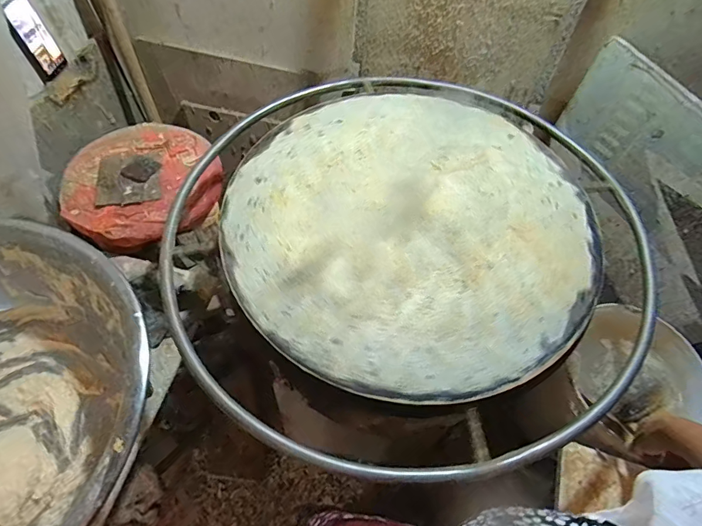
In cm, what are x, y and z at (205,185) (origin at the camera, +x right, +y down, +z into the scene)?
(-31.5, -16.8, 94.5)

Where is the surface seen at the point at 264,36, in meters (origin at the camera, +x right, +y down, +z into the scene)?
(-0.219, -0.580, 1.097)

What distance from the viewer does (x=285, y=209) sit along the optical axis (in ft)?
2.362

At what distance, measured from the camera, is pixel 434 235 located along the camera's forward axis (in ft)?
2.283

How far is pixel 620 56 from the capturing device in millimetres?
858

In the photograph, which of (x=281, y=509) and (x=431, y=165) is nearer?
(x=431, y=165)

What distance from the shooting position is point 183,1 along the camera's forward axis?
3.532ft

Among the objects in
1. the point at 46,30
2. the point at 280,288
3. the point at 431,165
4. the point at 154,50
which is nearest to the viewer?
the point at 280,288

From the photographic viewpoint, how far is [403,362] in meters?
0.586

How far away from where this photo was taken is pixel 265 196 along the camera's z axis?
73.5 centimetres

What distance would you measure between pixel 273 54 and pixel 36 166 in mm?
606

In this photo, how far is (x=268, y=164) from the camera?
30.73 inches

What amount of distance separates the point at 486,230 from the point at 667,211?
485 mm

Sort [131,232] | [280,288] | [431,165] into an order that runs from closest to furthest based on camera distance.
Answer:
1. [280,288]
2. [431,165]
3. [131,232]

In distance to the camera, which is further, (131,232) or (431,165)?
(131,232)

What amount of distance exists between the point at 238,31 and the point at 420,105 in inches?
22.26

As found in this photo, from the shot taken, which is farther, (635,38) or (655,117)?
(635,38)

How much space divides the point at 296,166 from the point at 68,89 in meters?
0.711

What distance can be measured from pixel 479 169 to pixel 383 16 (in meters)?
0.480

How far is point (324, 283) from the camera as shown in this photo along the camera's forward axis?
0.645 meters

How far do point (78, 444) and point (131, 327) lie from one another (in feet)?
0.787

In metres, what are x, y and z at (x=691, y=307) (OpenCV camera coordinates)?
(0.738, 0.098, 0.872)

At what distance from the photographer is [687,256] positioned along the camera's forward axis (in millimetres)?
856
